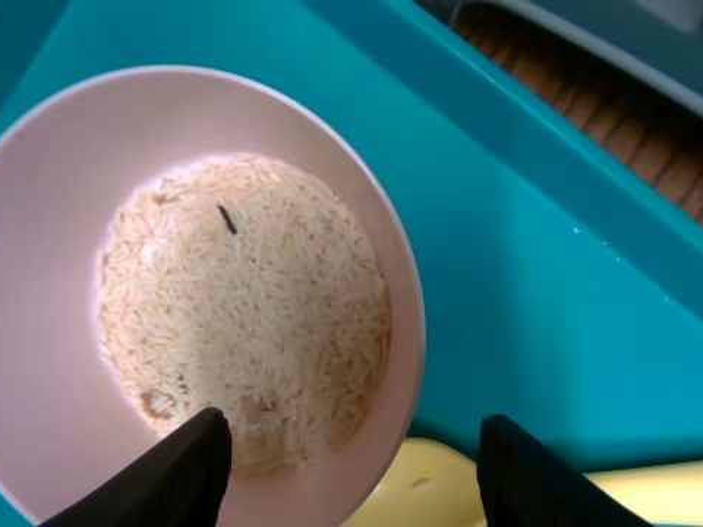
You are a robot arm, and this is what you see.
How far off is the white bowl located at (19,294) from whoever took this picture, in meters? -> 0.151 m
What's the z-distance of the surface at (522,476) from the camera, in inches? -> 2.8 in
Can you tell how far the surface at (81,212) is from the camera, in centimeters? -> 15.9 cm
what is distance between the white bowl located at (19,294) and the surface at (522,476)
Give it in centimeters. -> 15.5 cm
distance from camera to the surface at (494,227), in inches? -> 5.8 in
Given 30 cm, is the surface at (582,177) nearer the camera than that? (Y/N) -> Y
